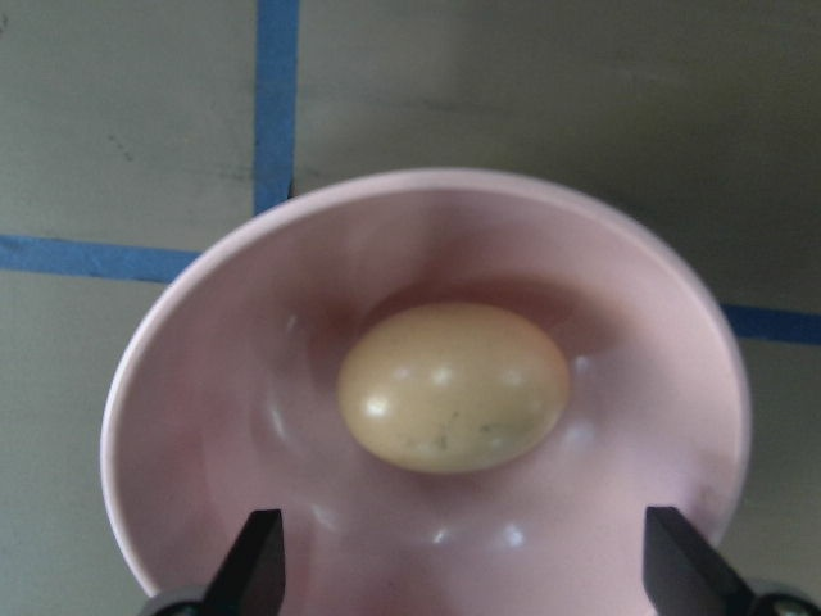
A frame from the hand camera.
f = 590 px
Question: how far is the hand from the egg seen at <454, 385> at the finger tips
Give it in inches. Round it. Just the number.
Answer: 2

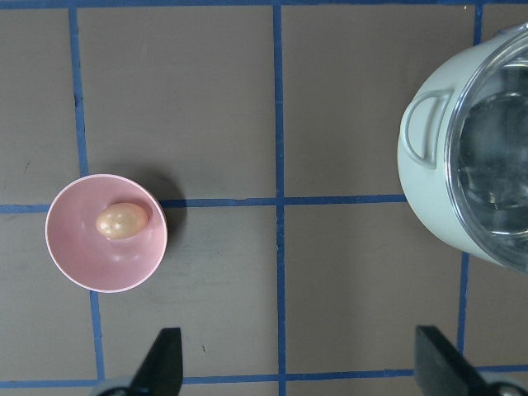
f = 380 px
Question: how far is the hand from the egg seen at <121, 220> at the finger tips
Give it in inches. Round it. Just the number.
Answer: 13

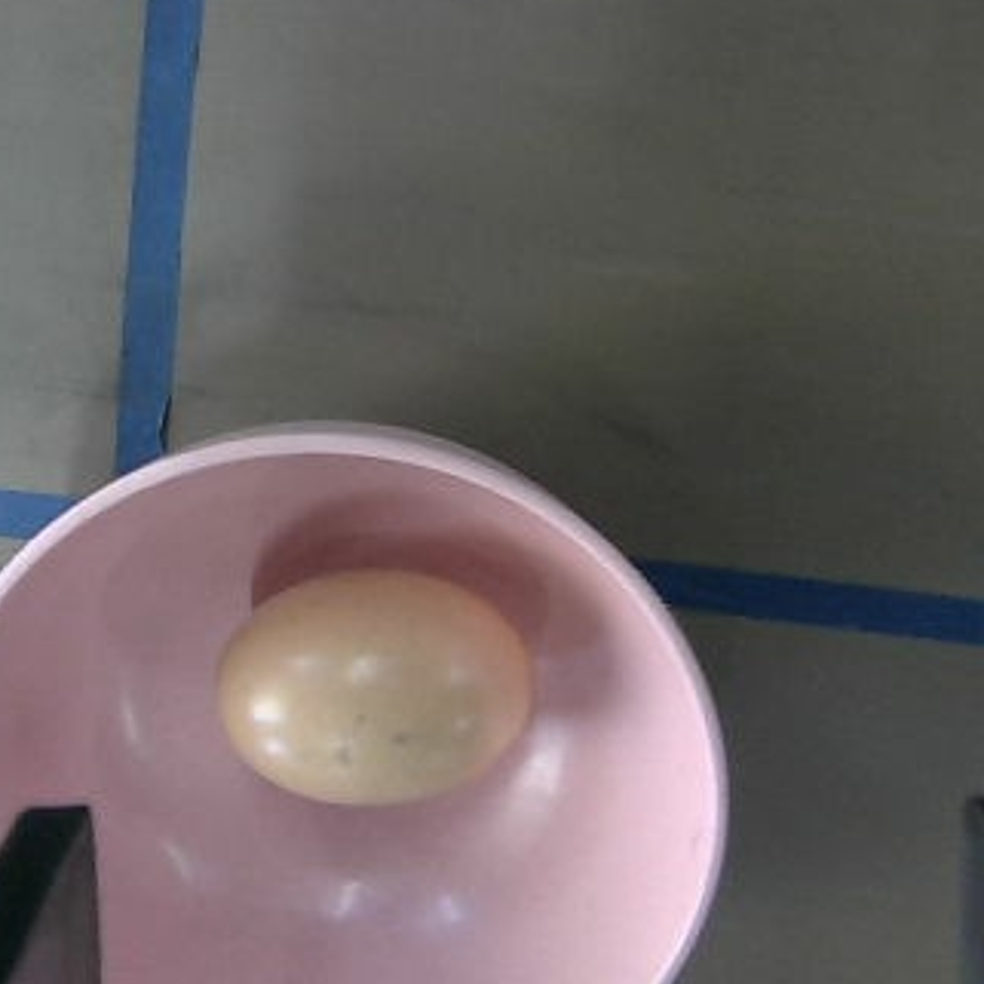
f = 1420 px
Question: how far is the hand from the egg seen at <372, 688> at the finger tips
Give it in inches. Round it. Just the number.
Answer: 4

